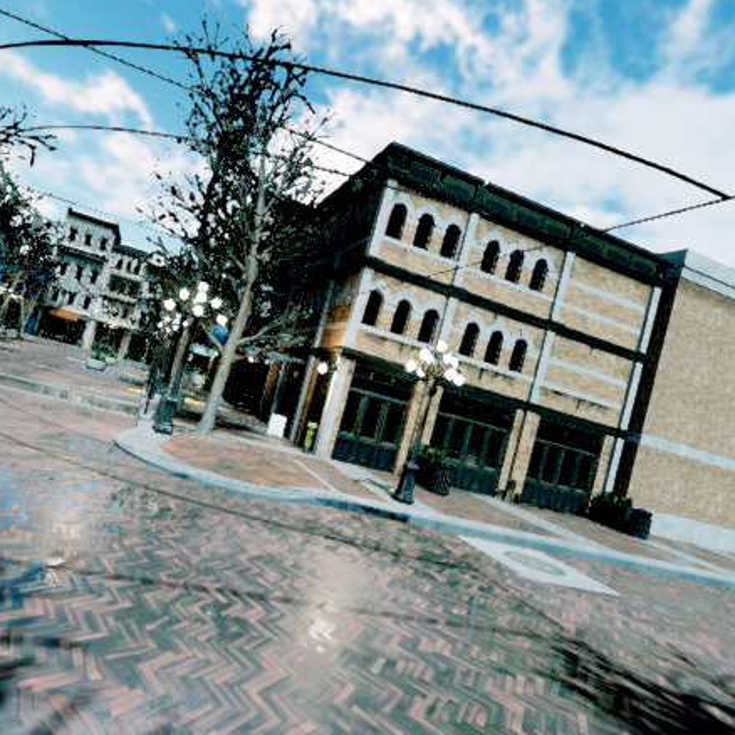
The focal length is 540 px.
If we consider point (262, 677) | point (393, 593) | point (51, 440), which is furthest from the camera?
point (51, 440)

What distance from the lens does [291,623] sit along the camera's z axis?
463cm

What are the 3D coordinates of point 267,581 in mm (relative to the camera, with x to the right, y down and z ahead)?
(-1044, 2207, 5425)

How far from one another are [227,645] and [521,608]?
4.52 meters

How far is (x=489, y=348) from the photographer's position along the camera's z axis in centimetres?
1851

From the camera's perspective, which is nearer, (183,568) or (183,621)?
(183,621)

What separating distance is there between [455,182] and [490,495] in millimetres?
10410

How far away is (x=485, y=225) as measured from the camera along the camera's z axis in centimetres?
1810

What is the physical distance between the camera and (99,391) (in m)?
18.4

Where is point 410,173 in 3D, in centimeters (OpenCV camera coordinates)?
(124, -599, 1694)

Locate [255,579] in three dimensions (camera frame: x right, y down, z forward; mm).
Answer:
(-1157, 2176, 5377)

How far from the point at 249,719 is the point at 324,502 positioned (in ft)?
22.2

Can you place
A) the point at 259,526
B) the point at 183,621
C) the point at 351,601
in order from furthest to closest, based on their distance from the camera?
1. the point at 259,526
2. the point at 351,601
3. the point at 183,621

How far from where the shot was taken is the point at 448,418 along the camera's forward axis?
1800 cm

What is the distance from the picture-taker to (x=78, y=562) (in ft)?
14.8

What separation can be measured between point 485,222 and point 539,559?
11218 millimetres

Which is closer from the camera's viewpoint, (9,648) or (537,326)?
(9,648)

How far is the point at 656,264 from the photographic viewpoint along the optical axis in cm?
2095

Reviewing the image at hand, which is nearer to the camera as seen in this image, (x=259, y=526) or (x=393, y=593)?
(x=393, y=593)

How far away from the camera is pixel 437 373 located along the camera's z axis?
12208mm

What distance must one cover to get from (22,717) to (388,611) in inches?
145

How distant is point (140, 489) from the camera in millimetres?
7501

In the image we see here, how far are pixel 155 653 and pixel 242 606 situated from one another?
1199 mm
